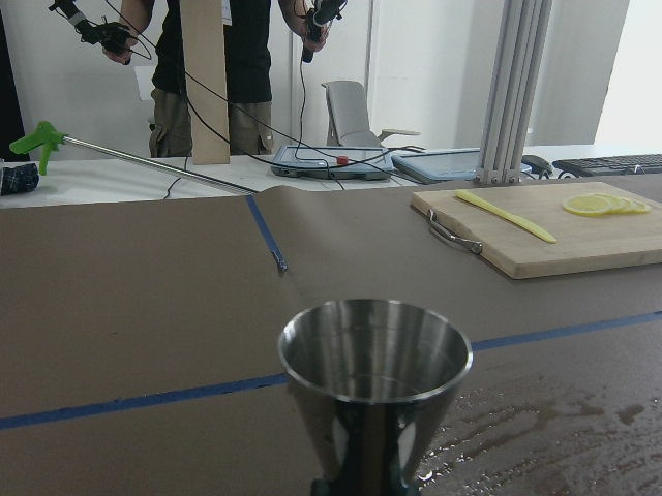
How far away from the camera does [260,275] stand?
45.8 cm

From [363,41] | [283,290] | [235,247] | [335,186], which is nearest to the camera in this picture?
[283,290]

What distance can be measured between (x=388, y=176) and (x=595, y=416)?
2.973 ft

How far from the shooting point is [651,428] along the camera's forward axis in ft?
0.95

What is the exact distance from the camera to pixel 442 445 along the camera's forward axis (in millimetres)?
273

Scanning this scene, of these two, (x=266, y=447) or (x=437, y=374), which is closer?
(x=437, y=374)

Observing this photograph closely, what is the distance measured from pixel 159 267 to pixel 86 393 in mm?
180

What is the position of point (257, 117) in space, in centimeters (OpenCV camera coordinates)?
(-25.0, -44.9, 161.6)

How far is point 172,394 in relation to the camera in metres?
0.30

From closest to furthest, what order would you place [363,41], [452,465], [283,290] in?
[452,465] < [283,290] < [363,41]

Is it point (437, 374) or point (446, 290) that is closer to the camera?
point (437, 374)

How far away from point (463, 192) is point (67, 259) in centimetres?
47.1

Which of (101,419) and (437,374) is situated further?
(101,419)

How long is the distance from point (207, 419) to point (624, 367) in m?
0.29

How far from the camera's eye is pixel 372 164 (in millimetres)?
1165

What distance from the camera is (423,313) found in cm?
18.3

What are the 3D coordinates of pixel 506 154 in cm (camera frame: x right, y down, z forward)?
(26.3, -14.5, 72.4)

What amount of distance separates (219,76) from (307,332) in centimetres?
110.2

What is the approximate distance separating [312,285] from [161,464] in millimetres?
217

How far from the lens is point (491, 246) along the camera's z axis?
19.57 inches

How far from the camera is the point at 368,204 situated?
66.4 centimetres

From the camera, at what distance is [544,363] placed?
0.35 m

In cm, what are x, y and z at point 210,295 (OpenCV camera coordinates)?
(-10.5, 3.9, 42.0)
